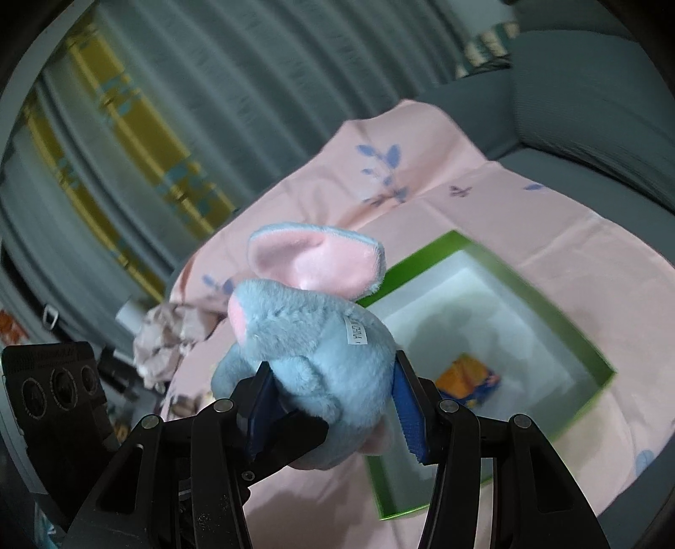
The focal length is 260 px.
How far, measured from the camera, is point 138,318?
1058 mm

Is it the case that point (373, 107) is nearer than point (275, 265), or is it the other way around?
point (275, 265)

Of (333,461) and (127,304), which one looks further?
(127,304)

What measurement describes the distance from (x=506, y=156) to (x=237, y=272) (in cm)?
81.5

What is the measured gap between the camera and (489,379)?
199 millimetres

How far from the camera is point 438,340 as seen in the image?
0.968 ft

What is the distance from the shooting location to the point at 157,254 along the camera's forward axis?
1028 mm

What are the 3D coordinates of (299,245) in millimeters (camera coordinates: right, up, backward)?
(-19, 22, -132)

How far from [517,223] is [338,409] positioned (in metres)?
0.42

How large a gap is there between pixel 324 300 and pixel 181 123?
1174mm

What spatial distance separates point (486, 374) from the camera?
204mm

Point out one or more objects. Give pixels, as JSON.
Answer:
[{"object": "green box", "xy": [561, 321]}]

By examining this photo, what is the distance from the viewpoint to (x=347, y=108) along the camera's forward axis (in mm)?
868

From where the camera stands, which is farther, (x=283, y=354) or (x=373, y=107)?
(x=373, y=107)

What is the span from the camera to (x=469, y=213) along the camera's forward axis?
0.43 m

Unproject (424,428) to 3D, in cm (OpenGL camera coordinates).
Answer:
(2.7, -4.3, -6.9)

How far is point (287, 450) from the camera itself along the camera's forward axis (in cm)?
8.3

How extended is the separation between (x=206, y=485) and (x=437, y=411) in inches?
2.83
